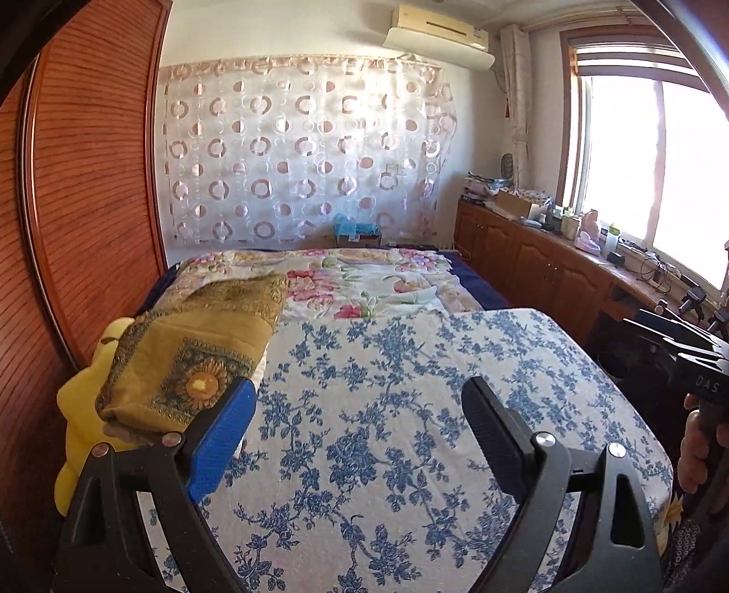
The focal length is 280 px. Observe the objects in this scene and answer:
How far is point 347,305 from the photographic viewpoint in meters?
0.966

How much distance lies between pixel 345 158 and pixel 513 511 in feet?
6.668

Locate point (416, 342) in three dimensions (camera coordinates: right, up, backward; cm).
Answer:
(7.5, -6.7, -40.4)

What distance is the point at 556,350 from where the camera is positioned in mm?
396

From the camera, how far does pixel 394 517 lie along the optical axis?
0.615ft

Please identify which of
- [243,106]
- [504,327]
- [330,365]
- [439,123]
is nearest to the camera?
[330,365]

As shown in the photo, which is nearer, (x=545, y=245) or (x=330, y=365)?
(x=330, y=365)

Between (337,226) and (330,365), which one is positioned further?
(337,226)

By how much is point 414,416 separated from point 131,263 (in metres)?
1.039

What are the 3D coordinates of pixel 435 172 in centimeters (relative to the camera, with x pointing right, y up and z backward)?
(53.9, 94.1, -196.7)

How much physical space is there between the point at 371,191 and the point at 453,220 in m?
0.735

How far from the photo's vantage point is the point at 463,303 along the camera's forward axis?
1.040 m

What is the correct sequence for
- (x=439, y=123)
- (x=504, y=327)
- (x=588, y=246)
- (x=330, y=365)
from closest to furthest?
(x=330, y=365) → (x=504, y=327) → (x=588, y=246) → (x=439, y=123)

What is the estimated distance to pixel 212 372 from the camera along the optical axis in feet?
0.795

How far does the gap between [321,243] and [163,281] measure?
1.245 metres

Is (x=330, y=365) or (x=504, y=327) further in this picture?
(x=504, y=327)

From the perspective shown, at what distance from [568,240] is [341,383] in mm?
1634

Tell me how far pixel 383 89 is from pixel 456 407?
6.774 ft

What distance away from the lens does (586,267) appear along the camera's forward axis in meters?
1.084

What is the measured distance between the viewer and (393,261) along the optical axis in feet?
4.498

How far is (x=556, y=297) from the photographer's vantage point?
1294 millimetres

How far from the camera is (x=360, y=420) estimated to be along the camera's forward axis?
284 millimetres

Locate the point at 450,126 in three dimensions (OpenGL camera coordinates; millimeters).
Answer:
(664, 1301, -1827)
